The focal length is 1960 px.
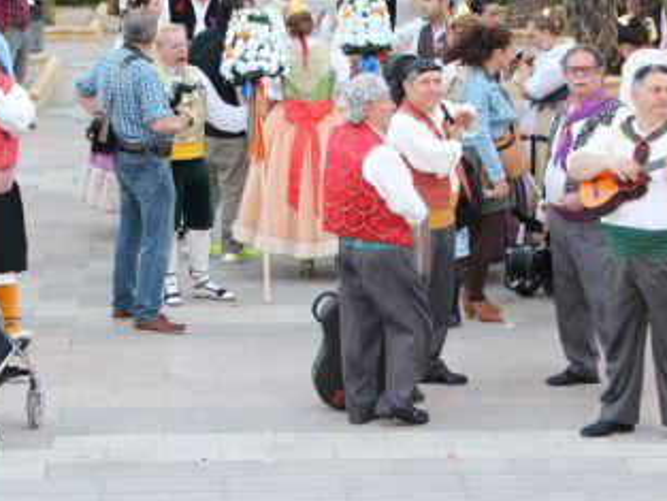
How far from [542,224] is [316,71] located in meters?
1.63

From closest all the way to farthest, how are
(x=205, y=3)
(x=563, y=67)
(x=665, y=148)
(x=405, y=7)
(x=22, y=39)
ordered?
1. (x=665, y=148)
2. (x=563, y=67)
3. (x=205, y=3)
4. (x=22, y=39)
5. (x=405, y=7)

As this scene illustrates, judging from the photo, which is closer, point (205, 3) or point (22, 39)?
point (205, 3)

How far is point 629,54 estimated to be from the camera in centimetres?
1040

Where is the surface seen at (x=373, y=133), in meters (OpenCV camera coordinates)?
(0.17, -0.50, 8.40)

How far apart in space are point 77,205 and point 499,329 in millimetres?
4606

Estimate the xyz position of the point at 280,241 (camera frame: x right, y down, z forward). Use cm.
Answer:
(-32, -5, 1161)

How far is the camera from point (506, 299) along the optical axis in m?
11.3

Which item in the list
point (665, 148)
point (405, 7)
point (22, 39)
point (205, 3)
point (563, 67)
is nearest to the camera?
point (665, 148)

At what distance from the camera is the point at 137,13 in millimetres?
10310

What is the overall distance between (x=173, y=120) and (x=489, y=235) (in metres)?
1.84

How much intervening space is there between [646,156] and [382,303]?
1.29 m

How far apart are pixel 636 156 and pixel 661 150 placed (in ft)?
0.35

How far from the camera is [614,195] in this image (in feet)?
26.5

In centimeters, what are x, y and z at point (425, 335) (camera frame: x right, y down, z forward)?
(40, 37, 854)

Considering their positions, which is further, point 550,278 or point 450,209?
point 550,278

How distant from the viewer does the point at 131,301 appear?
10.6 meters

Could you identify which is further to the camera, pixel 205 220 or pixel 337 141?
pixel 205 220

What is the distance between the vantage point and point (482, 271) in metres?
10.7

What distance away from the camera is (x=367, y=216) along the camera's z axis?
8.31 metres

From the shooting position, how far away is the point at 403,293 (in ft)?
27.6

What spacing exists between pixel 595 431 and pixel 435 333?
110cm

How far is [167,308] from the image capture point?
36.1 ft
